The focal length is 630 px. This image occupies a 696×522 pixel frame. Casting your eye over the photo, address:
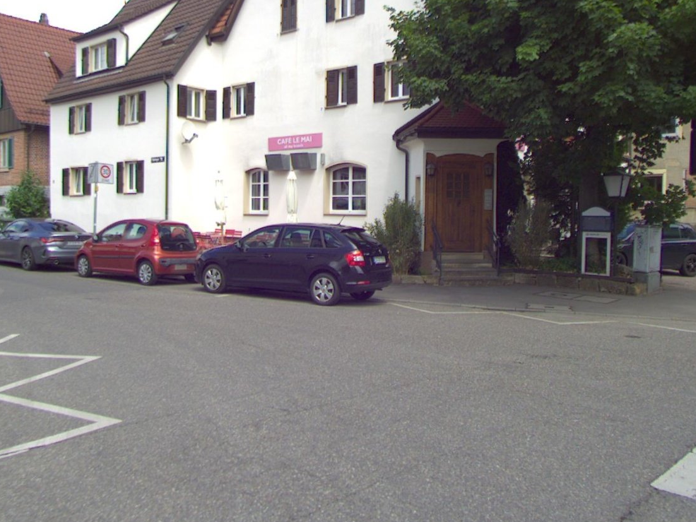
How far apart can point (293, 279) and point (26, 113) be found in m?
21.2

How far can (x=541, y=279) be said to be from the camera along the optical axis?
15.2 m

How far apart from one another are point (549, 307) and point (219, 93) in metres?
13.9

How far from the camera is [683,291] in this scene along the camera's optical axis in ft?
45.2

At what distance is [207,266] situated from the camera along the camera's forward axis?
41.5 feet

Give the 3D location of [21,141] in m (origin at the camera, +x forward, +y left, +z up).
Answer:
(26.85, 14.92, 5.23)

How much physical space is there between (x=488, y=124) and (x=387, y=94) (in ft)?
10.3

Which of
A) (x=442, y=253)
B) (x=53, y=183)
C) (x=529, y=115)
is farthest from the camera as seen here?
(x=53, y=183)

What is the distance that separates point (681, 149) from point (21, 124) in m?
31.5

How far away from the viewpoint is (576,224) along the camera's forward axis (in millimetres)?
15679

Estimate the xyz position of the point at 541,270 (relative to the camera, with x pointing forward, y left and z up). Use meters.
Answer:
(15.21, -4.43, -0.19)

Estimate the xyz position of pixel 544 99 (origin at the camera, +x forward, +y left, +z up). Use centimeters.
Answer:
(1120, -337, 270)

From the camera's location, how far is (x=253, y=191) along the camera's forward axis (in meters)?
21.0

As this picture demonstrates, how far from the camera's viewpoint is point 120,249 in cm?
1399

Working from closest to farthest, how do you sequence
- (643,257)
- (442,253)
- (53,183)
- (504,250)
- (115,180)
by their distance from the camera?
1. (643,257)
2. (442,253)
3. (504,250)
4. (115,180)
5. (53,183)

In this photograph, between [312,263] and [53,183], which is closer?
[312,263]

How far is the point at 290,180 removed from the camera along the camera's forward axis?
1669cm

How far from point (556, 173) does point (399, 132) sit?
4.08 meters

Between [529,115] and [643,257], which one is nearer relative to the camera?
[529,115]

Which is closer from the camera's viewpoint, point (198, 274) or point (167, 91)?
point (198, 274)

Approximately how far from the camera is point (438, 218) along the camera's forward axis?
16044 millimetres

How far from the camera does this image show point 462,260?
618 inches

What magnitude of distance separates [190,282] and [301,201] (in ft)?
19.9
